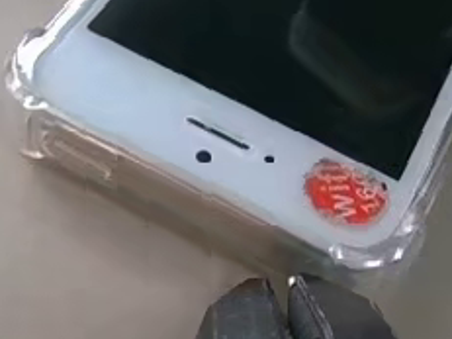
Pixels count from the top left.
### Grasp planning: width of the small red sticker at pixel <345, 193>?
Around 1.2 cm, I'd say.

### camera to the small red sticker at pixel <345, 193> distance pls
It's about 10.7 cm away.

